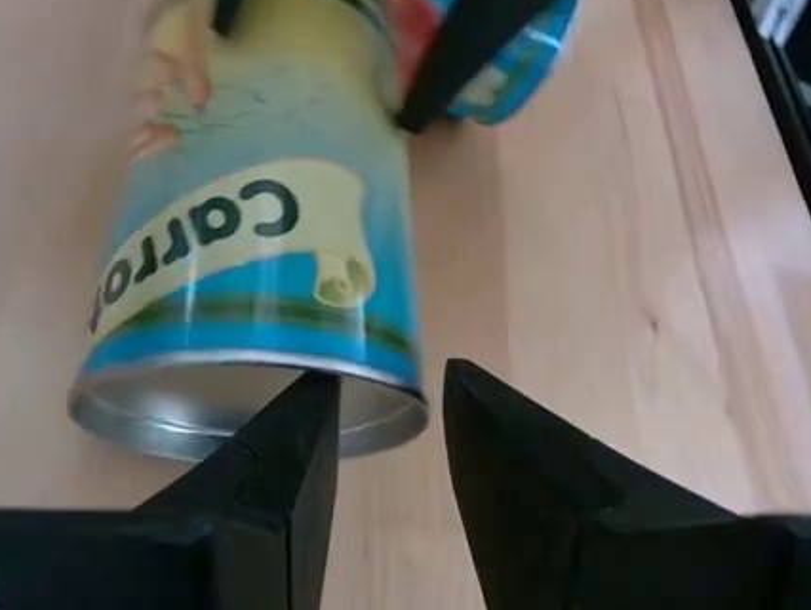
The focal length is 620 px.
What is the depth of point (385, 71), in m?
0.137
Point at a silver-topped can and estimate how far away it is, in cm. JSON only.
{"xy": [256, 284], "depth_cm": 9.7}
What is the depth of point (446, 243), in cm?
20.7
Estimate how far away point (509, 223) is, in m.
0.223
